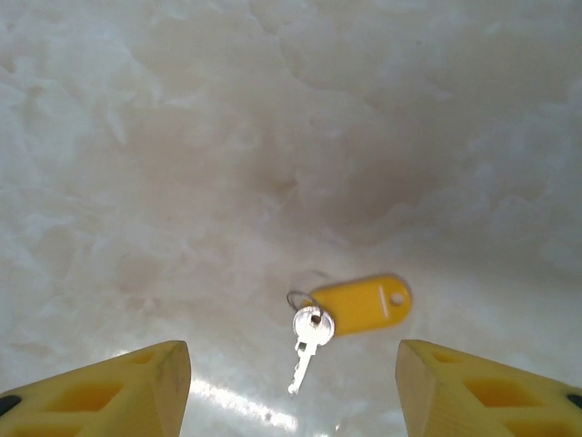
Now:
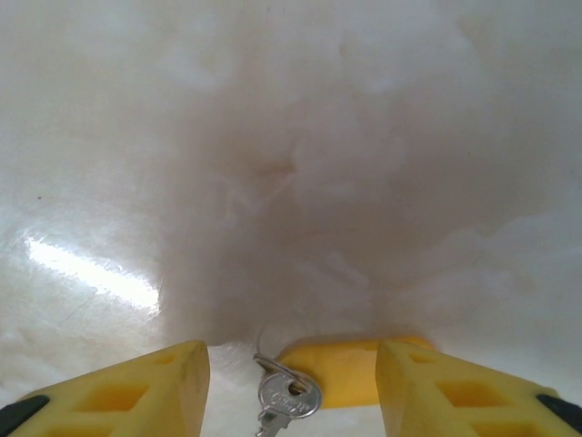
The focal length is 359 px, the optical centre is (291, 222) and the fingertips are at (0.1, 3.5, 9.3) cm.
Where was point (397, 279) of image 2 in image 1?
[368, 239]
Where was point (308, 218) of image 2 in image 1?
[308, 210]
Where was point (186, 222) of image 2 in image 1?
[243, 221]
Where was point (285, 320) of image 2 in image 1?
[303, 273]
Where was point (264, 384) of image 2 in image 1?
[295, 318]
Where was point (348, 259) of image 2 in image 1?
[335, 230]
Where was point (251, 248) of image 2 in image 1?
[279, 231]
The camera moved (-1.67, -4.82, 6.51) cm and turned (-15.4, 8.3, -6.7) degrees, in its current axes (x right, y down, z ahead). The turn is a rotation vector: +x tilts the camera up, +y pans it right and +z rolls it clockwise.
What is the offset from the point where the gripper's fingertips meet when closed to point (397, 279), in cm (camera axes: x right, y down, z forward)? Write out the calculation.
Same point in image 1: (368, 239)
Lens distortion: small
With the camera's turn undone = (368, 239) rotated by (15.4, -8.3, 6.7) degrees = (319, 148)
Parallax in y = 148 − 279 = -131 px
Pixels from centre = 148 − 222 = -74 px
Depth = (focal length × move down − pixels from centre × move ahead) / parallax = (359 × (-4.82) − (-74) × 6.51) / (-131) = (-1730.38 − (-481.74)) / (-131) = -1248.64 / (-131) = 9.5 cm
Right of the camera = (x − centre x) × depth / focal length = (397 − 291) × 9.5 / 359 = 2.8 cm
Down from the camera = (y − centre y) × depth / focal length = (279 − 222) × 9.5 / 359 = 1.5 cm
From the fingertips = (right, down, depth) − fingertips = (2.8, 1.5, 9.5) − (0.1, 3.5, 9.3) = (2.7, -2.0, 0.2) cm
Between the fingers? maybe
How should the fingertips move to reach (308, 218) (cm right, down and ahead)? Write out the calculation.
Same point in image 1: (308, 210)
Lens distortion: small
With the camera's turn undone = (308, 210) rotated by (15.4, -8.3, 6.7) degrees = (262, 109)
Parallax in y = 109 − 218 = -109 px
Pixels from centre = 109 − 222 = -113 px
Depth = (focal length × move down − pixels from centre × move ahead) / parallax = (359 × (-4.82) − (-113) × 6.51) / (-109) = (-1730.38 − (-735.63)) / (-109) = -994.75 / (-109) = 9.1 cm
Right of the camera = (x − centre x) × depth / focal length = (308 − 291) × 9.1 / 359 = 0.4 cm
Down from the camera = (y − centre y) × depth / focal length = (218 − 222) × 9.1 / 359 = -0.1 cm
From the fingertips = (right, down, depth) − fingertips = (0.4, -0.1, 9.1) − (0.1, 3.5, 9.3) = (0.3, -3.6, -0.2) cm
Between the fingers? no
